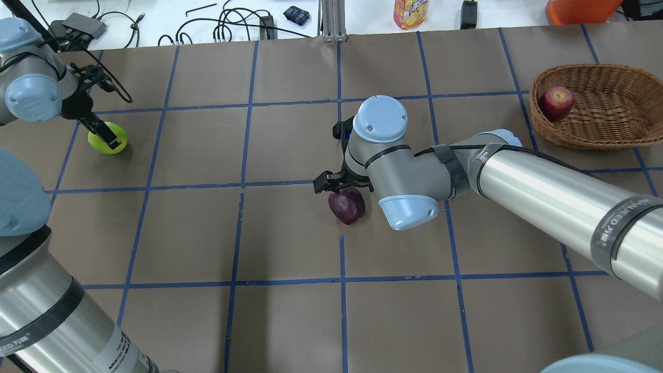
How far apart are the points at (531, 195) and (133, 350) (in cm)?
51.4
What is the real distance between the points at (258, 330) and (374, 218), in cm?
34.8
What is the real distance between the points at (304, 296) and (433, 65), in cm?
70.9
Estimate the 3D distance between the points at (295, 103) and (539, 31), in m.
0.73
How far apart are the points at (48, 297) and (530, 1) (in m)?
1.46
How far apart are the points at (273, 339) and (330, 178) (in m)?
0.35
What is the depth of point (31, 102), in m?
0.60
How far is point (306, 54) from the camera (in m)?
1.06
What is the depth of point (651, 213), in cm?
29.9
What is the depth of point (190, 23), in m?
1.23
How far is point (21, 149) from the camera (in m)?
0.98
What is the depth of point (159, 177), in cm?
91.3
